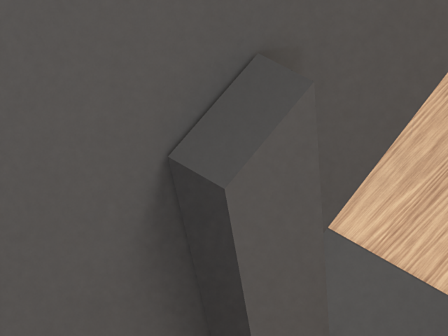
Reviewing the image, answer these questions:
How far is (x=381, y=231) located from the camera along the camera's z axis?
2.404 ft

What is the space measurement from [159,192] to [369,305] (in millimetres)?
279

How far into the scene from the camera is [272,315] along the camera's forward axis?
0.532 metres

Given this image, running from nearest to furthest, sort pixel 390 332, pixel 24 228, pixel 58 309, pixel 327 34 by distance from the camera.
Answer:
pixel 24 228 < pixel 58 309 < pixel 327 34 < pixel 390 332

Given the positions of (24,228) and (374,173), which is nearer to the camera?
(24,228)

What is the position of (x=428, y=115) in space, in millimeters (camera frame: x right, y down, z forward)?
(129, -33, 776)

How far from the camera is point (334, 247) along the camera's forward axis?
71.8 centimetres

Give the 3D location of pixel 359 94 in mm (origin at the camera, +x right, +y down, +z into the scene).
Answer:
(63, -34, 573)

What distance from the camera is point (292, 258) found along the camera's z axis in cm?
51.9

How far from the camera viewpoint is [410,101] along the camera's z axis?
0.641 m

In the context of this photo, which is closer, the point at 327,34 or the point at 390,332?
the point at 327,34

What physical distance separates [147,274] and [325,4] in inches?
5.05

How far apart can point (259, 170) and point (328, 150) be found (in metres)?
0.135

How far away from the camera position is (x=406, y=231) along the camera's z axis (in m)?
0.731

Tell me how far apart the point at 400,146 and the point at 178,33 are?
1.257ft

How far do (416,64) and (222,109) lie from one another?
205 millimetres

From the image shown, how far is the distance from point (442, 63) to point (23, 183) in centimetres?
34.2

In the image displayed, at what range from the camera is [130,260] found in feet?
1.486

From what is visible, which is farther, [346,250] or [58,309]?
[346,250]

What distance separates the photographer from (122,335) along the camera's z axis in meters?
0.478

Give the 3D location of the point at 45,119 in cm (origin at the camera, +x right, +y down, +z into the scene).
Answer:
(-5.2, -1.4, 36.2)

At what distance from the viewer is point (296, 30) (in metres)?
0.480

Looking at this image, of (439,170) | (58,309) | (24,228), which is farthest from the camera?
(439,170)
